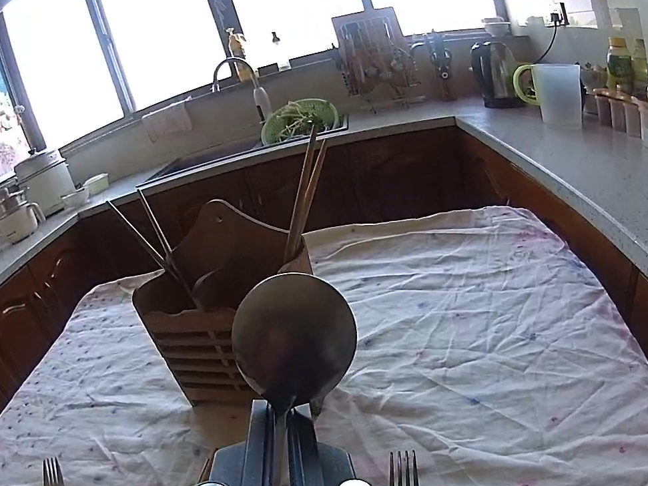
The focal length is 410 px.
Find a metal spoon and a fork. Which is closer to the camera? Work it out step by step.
Metal spoon: at (293, 327), depth ≈ 11.0 cm
Fork: at (53, 475), depth ≈ 35.9 cm
Compare the depths: 11.0 < 35.9
Answer: metal spoon
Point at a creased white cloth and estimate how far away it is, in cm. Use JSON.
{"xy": [498, 360], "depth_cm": 33.4}
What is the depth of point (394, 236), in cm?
57.1
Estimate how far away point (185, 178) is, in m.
1.334
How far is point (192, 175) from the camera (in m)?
1.326
